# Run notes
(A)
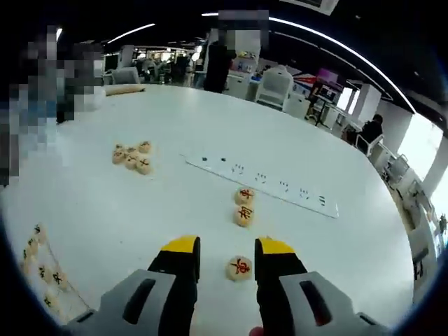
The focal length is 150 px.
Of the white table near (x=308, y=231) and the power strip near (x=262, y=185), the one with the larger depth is the power strip.
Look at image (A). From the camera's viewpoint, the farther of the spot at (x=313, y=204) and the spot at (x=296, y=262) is the spot at (x=313, y=204).
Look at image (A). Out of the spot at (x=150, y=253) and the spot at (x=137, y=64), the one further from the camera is the spot at (x=137, y=64).
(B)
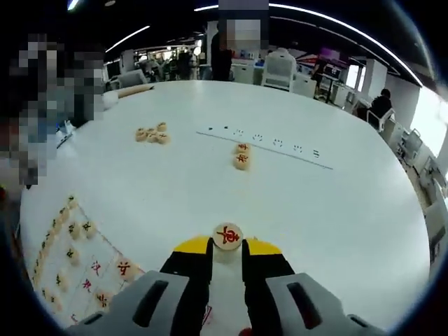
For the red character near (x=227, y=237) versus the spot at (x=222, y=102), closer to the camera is the red character near (x=227, y=237).
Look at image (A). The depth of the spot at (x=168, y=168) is 23 cm.
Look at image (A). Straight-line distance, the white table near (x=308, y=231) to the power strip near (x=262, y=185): 10 cm.
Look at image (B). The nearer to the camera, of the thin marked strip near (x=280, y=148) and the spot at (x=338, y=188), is the spot at (x=338, y=188).
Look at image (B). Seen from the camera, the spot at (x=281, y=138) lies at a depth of 30 cm.
